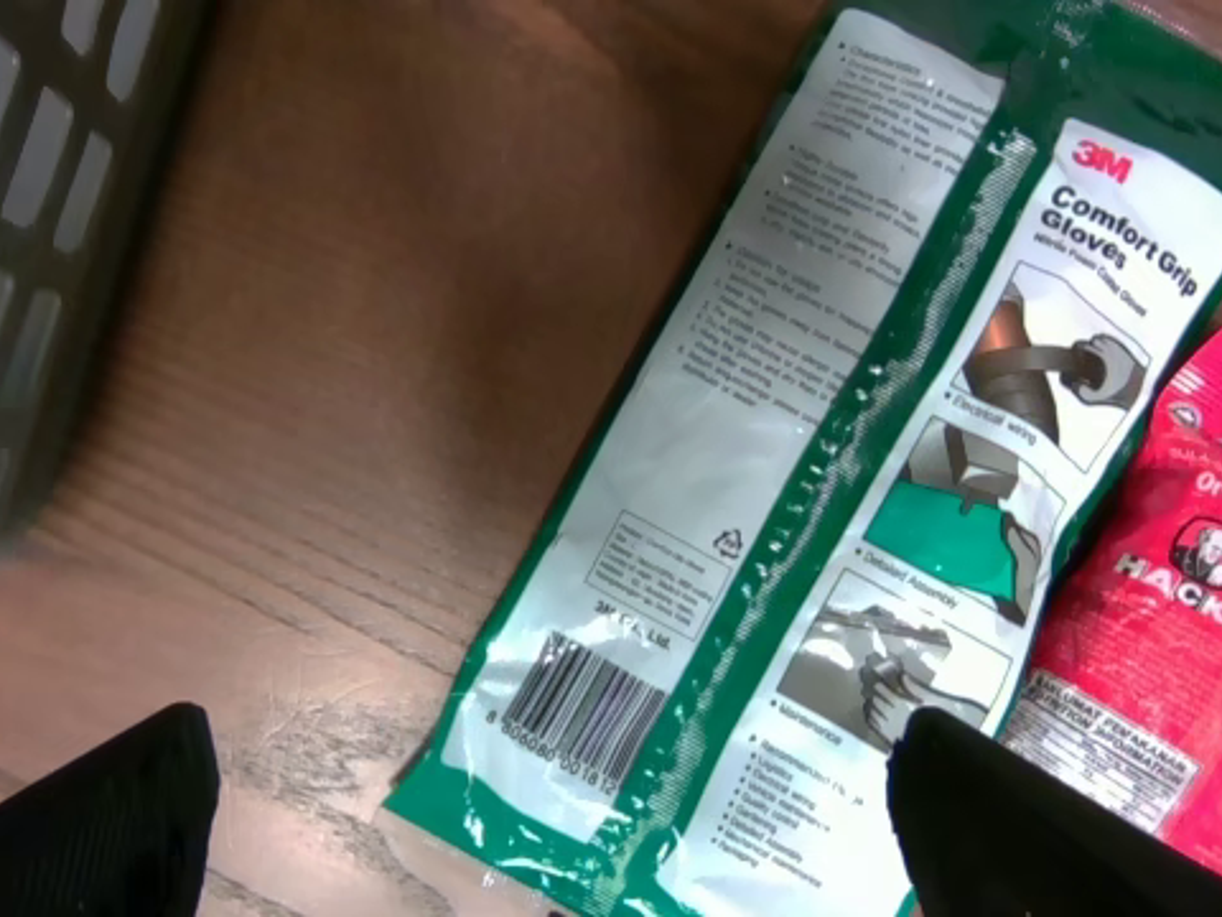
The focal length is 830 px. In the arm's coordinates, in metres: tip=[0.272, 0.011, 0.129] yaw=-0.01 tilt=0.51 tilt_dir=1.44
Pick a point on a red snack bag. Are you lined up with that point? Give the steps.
Red snack bag: pixel (1185, 714)
Going straight down, the gripper lands at: (511, 605)
Gap right in the image ≈ 0.172 m
Gap up in the image ≈ -0.024 m
Image right, in the arm's axes = (cos(yaw), sin(yaw)) = (cos(-0.01), sin(-0.01)) = (1.000, -0.010)
Image up, in the arm's axes = (-sin(yaw), cos(yaw)) = (0.010, 1.000)
Move = gap right × image right + gap up × image up = 0.172 × (1.000, -0.010) + (-0.024) × (0.010, 1.000) = (0.172, -0.026) m
Target = tip + move = (0.272, 0.011) + (0.172, -0.026) = (0.444, -0.015) m
Length of the move = √(0.172² + (-0.026)²) = 0.174 m
Lined up (within 0.02 m)? 0.174 ≥ 0.02, so no
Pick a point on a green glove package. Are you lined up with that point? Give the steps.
Green glove package: pixel (1014, 187)
Going straight down, the gripper lands at: (511, 605)
Gap right in the image ≈ 0.136 m
Gap up in the image ≈ 0.115 m
Image right, in the arm's axes = (cos(yaw), sin(yaw)) = (cos(-0.01), sin(-0.01)) = (1.000, -0.010)
Image up, in the arm's axes = (-sin(yaw), cos(yaw)) = (0.010, 1.000)
Move = gap right × image right + gap up × image up = 0.136 × (1.000, -0.010) + 0.115 × (0.010, 1.000) = (0.137, 0.114) m
Target = tip + move = (0.272, 0.011) + (0.137, 0.114) = (0.409, 0.125) m
Length of the move = √(0.137² + 0.114²) = 0.178 m
Lined up (within 0.02 m)? 0.178 ≥ 0.02, so no
